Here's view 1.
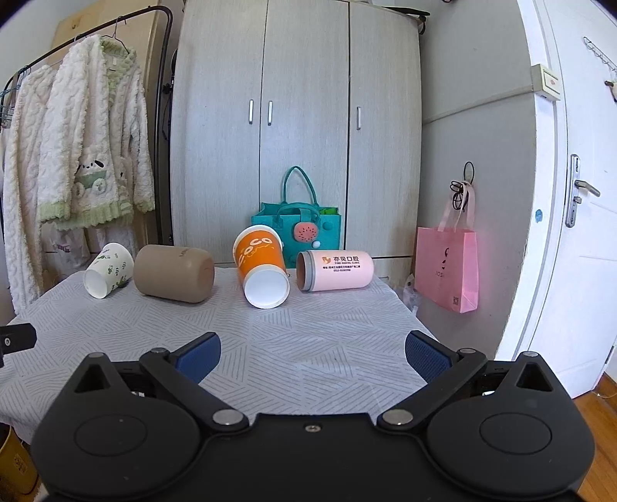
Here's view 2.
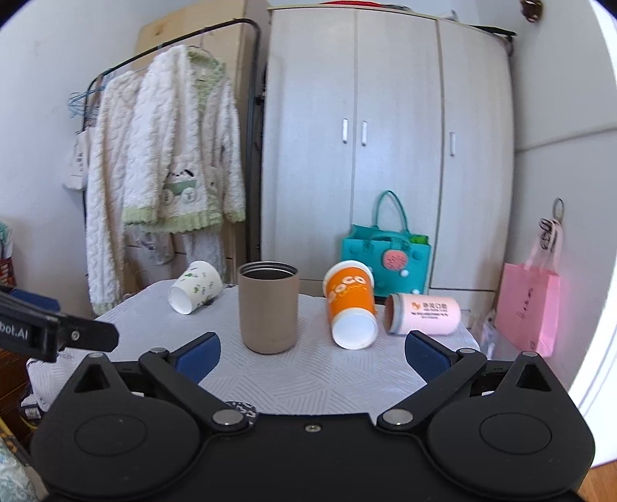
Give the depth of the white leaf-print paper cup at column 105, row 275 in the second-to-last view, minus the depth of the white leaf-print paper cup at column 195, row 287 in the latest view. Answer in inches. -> -3.2 inches
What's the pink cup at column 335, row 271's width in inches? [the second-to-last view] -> 2.4 inches
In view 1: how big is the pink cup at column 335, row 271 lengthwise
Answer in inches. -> 4.8 inches
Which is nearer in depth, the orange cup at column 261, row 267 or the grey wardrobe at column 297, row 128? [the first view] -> the orange cup
